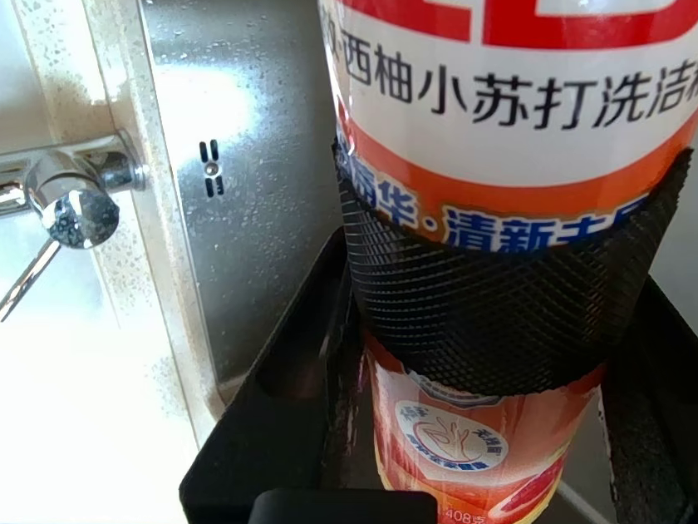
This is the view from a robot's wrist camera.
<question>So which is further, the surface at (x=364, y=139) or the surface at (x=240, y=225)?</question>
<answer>the surface at (x=240, y=225)</answer>
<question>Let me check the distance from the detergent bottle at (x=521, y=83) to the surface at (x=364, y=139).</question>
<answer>about 0.9 in</answer>
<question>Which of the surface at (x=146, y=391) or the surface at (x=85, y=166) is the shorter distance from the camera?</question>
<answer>the surface at (x=85, y=166)</answer>
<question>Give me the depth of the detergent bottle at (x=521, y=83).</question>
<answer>about 2.1 in</answer>
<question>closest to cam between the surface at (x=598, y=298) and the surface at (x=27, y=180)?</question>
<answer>the surface at (x=598, y=298)</answer>
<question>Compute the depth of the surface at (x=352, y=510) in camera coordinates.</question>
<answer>about 2.6 in</answer>
